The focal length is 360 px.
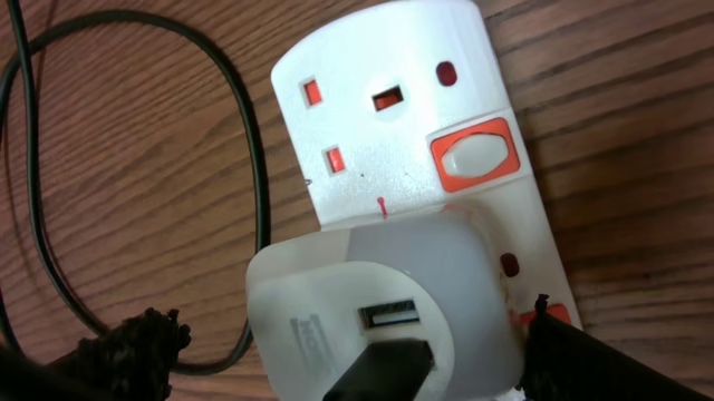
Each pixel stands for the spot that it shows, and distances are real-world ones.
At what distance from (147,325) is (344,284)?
4.5 centimetres

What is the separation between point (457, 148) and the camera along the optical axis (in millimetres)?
98

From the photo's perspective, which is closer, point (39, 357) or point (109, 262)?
point (109, 262)

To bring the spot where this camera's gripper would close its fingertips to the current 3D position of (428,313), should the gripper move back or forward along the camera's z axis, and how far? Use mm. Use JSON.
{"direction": "back", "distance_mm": 23}

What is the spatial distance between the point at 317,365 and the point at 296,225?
74 millimetres

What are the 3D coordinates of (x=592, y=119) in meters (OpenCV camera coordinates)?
(0.071, -0.023, 0.106)

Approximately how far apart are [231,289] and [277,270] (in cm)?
9.7

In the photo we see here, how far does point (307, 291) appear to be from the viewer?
8.4 centimetres

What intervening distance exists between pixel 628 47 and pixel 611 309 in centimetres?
7.8

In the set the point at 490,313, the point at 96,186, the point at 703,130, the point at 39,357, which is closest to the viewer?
the point at 490,313

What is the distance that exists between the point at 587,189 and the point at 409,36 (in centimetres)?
7.0

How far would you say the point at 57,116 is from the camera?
205mm

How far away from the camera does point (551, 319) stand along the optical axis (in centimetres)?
8.8

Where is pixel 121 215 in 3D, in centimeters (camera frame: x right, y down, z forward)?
(-12.8, 0.9, 19.8)

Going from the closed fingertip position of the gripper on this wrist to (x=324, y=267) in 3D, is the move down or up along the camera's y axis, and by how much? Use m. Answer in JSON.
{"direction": "up", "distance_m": 0.019}

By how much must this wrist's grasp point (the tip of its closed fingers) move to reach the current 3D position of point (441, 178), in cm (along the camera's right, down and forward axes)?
(2.4, -4.0, 0.6)

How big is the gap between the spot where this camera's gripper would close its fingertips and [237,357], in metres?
0.110

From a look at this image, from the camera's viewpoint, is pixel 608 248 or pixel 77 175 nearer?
pixel 608 248

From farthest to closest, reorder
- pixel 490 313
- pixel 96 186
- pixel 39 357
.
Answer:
1. pixel 39 357
2. pixel 96 186
3. pixel 490 313

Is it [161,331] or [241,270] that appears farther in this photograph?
[241,270]

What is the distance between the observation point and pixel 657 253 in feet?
0.344

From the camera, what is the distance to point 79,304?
0.745 ft

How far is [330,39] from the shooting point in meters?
0.107

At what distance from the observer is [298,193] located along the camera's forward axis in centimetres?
15.0

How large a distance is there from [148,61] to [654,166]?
20.4 cm

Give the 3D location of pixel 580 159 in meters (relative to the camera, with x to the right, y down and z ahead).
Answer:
(0.069, -0.012, 0.109)

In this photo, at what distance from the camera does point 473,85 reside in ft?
0.317
